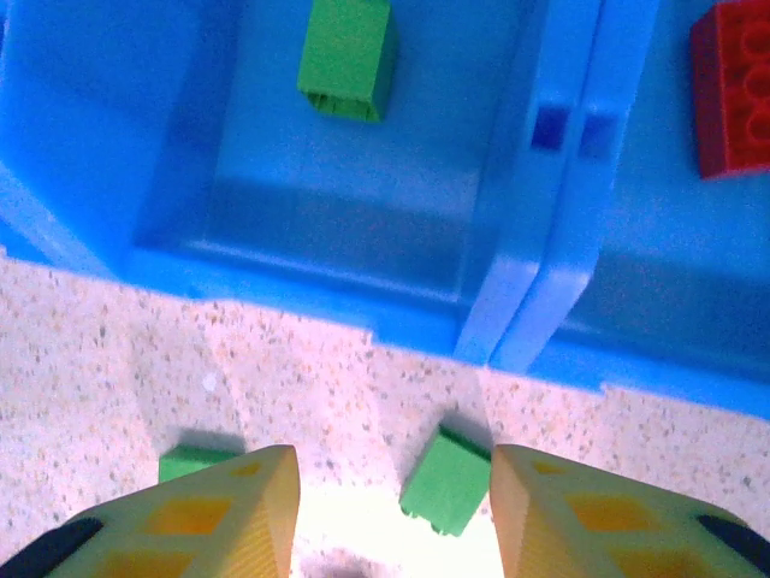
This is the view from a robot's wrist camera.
Question: On which side, left or right, of the fingers is the small green brick at pixel (185, 460)?
Answer: left

Question: In 3D, how far are the fingertips from the small red plastic brick at pixel (730, 36) in cm? Roughly is fine.
Answer: 21

Question: Euclidean distance, fingertips → the green lego at pixel (448, 487) in cm? Roughly is fine.
Answer: 13

Question: What is the depth gap between the gripper fingertips and the small green brick at pixel (185, 460), along the approach direction only in cm? Roughly is fine.
Answer: 10

